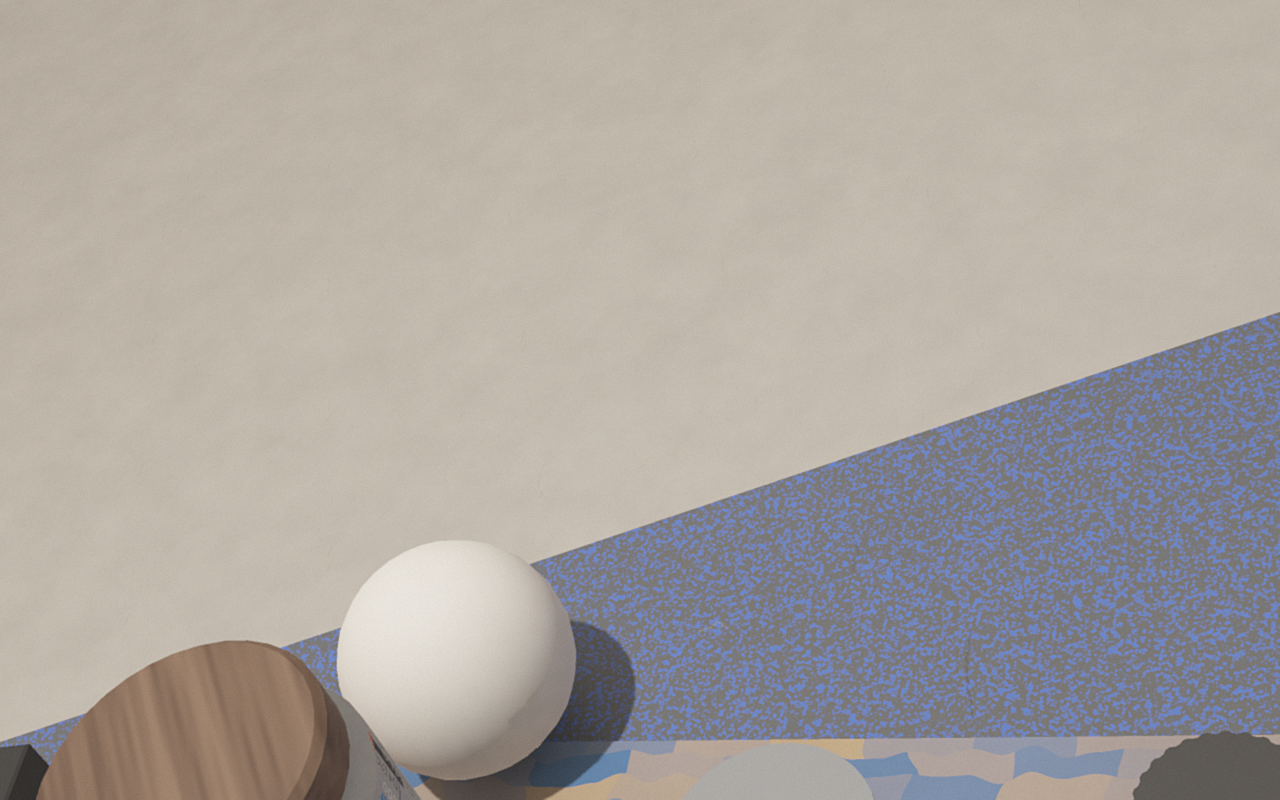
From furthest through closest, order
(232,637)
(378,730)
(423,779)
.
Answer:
(232,637) > (423,779) > (378,730)

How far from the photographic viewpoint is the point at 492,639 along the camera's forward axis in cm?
55.8

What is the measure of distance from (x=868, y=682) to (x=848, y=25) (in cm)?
154.1

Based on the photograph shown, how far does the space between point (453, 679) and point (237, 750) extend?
0.414ft

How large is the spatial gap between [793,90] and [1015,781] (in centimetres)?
151.8

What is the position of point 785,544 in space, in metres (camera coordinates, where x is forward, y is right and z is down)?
(0.624, 0.043, 0.043)

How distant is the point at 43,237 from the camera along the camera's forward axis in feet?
7.512

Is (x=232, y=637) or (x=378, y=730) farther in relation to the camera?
(x=232, y=637)

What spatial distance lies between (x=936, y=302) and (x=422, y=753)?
1.211 meters

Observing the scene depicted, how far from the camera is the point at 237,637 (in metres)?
1.730

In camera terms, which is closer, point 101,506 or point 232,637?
point 232,637

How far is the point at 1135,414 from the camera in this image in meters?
0.613

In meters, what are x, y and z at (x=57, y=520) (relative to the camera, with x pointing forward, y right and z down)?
(1.925, -0.535, 0.111)

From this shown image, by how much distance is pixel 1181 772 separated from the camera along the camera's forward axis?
0.501m

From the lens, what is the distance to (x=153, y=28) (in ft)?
8.358

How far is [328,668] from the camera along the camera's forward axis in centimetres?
65.4

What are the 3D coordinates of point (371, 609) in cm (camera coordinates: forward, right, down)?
(56.8, -7.3, 5.7)

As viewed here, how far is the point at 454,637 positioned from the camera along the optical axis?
556 mm

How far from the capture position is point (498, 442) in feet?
5.871

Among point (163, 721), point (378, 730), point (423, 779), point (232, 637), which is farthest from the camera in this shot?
point (232, 637)

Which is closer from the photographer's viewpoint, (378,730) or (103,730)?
(103,730)

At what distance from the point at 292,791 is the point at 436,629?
0.455ft

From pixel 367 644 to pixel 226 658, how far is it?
0.367 ft
